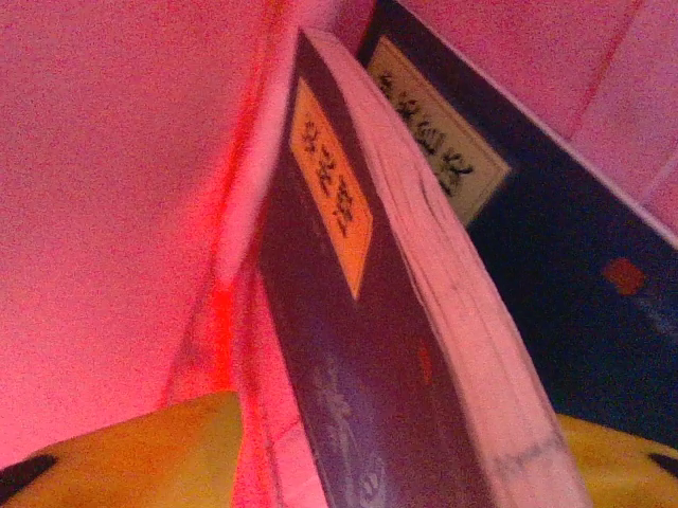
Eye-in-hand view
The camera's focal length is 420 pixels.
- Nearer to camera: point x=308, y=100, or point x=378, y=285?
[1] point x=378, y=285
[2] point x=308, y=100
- 1
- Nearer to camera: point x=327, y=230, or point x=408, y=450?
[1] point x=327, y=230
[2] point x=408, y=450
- 2
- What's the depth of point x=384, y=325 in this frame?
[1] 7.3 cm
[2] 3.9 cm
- 1
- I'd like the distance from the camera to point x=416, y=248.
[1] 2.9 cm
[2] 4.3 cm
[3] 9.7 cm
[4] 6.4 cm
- 4
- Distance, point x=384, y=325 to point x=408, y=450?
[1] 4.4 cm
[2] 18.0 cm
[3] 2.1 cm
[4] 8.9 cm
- 3
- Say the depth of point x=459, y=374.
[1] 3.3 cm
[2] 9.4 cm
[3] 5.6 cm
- 3
